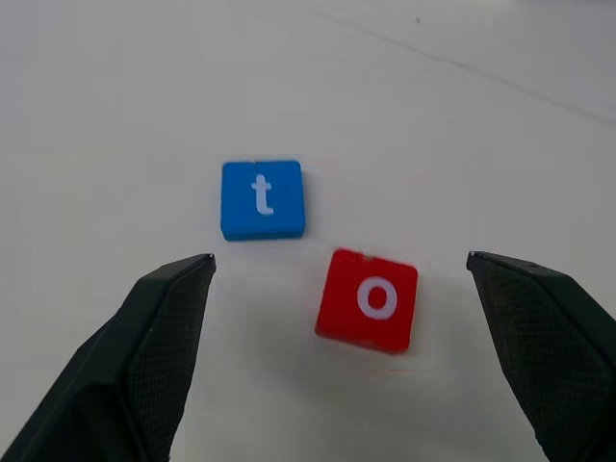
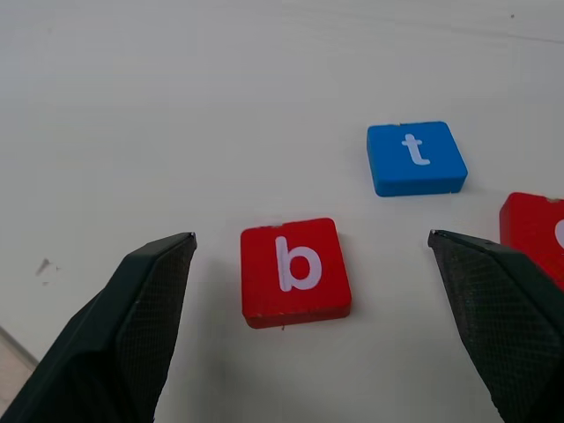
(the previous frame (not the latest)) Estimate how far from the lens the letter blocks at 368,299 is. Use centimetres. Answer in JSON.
{"value_cm": 12.9}
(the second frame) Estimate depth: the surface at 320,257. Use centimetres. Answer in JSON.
{"value_cm": 10.6}
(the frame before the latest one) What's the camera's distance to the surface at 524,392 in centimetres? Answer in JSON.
{"value_cm": 7.8}
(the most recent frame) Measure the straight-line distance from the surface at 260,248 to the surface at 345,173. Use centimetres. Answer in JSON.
{"value_cm": 5.1}
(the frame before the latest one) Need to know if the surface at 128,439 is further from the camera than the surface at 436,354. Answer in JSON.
{"value": false}
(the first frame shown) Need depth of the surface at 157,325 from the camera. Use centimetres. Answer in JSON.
{"value_cm": 6.6}
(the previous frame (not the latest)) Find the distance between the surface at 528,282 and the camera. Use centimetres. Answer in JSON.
{"value_cm": 7.7}
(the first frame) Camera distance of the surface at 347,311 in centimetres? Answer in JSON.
{"value_cm": 12.7}
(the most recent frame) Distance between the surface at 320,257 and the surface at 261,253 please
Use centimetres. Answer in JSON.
{"value_cm": 1.8}
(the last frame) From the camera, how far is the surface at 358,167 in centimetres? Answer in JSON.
{"value_cm": 13.9}
